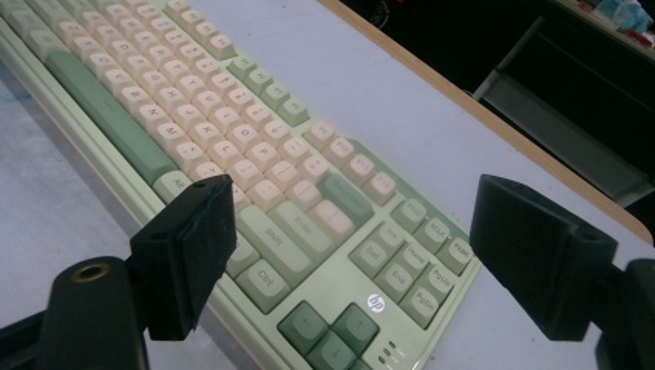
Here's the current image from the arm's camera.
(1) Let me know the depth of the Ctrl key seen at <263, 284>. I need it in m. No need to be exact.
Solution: 0.16 metres.
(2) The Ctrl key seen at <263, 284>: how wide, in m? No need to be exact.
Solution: 0.02 metres.
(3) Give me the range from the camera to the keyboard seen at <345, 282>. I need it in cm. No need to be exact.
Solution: 18 centimetres.
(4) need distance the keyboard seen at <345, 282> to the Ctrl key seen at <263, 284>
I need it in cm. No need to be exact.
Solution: 5 centimetres.
